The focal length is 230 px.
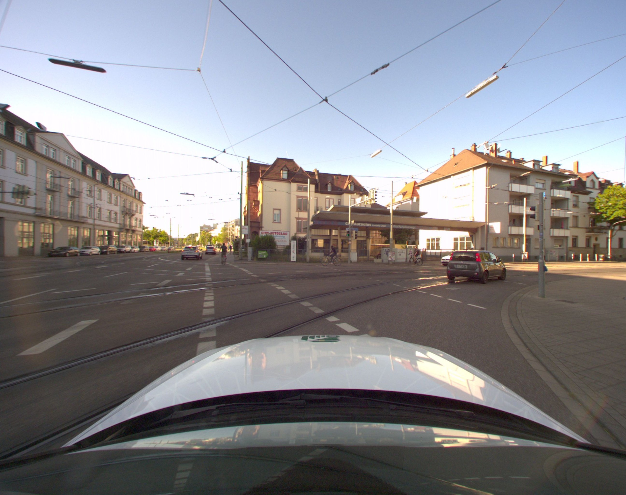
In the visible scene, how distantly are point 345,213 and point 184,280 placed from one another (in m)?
16.4

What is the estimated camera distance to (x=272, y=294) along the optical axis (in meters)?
7.20

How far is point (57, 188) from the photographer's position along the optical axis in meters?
35.1

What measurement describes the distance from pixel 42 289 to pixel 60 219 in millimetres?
41279

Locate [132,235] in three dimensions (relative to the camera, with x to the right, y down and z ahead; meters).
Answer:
(-47.56, -2.77, 60.18)

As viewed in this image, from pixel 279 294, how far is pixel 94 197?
185ft

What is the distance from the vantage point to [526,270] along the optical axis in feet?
55.3

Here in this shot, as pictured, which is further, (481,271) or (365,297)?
(481,271)

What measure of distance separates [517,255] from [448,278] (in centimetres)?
2923

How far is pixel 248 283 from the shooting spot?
9721mm

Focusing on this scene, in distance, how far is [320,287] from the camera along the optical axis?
871cm

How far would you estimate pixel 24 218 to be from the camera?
29.7 meters

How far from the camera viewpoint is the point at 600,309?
20.2ft

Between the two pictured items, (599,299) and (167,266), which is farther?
(167,266)

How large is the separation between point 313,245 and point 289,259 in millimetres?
14841

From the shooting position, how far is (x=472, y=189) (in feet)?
104

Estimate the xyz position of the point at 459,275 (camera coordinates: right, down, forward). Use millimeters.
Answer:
(6446, 1318, 10627)

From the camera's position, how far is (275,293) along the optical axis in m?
7.38

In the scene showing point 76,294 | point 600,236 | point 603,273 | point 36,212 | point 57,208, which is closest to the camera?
point 76,294

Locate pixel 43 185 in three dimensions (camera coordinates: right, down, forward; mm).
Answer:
(-38157, -8369, 32606)

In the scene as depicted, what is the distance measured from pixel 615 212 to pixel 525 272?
32318mm

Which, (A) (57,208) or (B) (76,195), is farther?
(B) (76,195)

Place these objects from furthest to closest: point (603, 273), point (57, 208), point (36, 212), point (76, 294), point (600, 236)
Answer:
point (600, 236)
point (57, 208)
point (36, 212)
point (603, 273)
point (76, 294)
